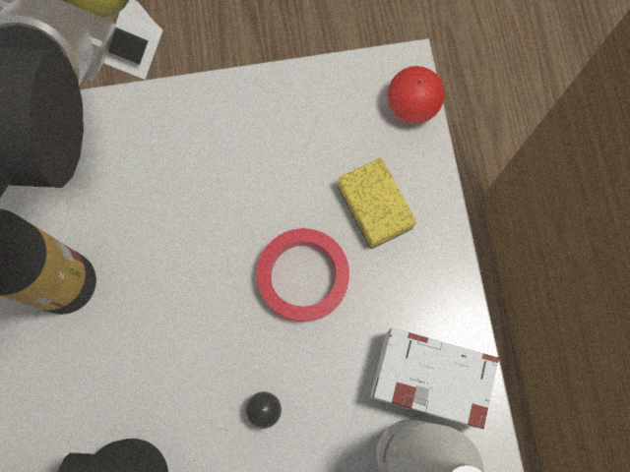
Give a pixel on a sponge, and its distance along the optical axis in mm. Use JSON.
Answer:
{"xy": [376, 203], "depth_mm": 790}

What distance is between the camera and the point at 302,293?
31.41 inches

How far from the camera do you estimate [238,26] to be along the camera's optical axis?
1.86 metres

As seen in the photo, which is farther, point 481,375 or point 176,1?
point 176,1

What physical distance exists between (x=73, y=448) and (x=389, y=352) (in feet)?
1.21

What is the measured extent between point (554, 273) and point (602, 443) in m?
0.32

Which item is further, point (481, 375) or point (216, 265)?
point (216, 265)

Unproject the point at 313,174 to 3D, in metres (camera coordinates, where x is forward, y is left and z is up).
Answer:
(0.833, 0.002, 0.075)

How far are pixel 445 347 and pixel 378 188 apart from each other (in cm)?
20.0

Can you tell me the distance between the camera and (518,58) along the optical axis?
183.3cm

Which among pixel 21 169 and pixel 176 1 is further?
pixel 176 1

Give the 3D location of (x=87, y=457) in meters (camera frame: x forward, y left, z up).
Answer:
(0.647, 0.217, -0.211)

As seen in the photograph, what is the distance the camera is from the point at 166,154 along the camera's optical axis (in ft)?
2.76

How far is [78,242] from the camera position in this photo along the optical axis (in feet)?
2.67

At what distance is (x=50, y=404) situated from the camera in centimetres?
77.0

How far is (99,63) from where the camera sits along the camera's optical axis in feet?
1.44

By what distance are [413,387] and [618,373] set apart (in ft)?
1.84

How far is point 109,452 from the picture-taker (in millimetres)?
724
